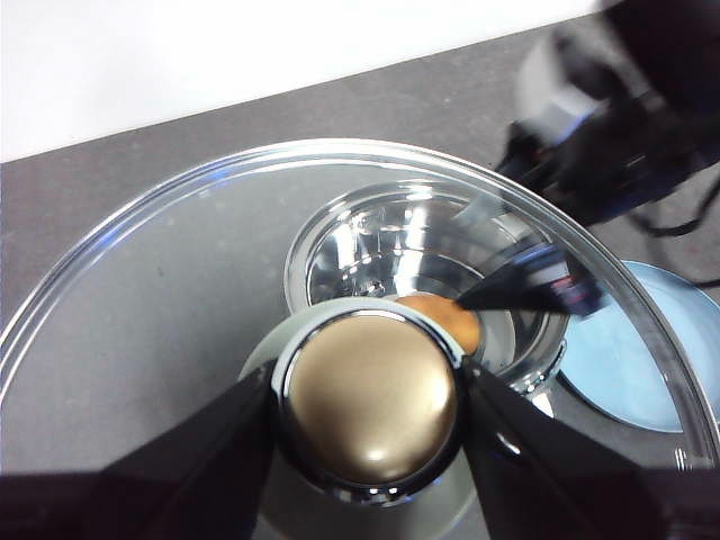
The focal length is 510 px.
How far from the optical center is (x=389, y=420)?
10.6 cm

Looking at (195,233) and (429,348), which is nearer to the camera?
(429,348)

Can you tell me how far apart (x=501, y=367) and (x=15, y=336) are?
33.4 cm

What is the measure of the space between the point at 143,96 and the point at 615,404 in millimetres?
723

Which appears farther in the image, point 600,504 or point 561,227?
point 561,227

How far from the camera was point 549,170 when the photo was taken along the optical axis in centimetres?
29.7

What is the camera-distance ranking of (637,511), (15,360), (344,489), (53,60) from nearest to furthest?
(637,511) → (344,489) → (15,360) → (53,60)

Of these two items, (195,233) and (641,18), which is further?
(195,233)

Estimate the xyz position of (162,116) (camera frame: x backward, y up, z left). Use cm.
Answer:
(-77.7, 23.4, 31.1)

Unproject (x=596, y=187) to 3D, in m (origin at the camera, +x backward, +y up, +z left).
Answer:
(-0.285, 0.046, -0.127)

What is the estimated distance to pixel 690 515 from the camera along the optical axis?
0.052m

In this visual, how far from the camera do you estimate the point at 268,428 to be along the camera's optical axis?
0.394ft

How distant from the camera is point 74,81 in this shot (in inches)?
26.79

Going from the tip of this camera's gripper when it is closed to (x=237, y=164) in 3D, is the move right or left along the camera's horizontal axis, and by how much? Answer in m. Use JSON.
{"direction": "left", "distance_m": 0.050}

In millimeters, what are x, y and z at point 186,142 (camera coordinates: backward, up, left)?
(-755, 189, 268)

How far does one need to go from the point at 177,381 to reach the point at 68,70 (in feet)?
1.472

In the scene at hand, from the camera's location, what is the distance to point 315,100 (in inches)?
32.41

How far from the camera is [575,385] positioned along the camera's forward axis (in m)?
0.500

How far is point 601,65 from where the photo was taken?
0.269 m

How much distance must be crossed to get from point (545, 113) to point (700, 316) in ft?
1.320

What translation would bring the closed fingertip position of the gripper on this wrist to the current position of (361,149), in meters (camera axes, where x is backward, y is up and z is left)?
(-0.076, 0.077, 0.003)

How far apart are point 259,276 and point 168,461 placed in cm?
49.5

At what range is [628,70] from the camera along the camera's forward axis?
10.23 inches

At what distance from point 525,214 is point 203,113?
0.702m

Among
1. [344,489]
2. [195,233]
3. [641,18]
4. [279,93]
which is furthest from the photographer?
[279,93]

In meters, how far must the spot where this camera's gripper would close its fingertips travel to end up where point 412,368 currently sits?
0.024

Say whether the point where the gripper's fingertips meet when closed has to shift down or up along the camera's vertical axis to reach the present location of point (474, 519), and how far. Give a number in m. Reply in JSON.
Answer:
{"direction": "down", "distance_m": 0.042}
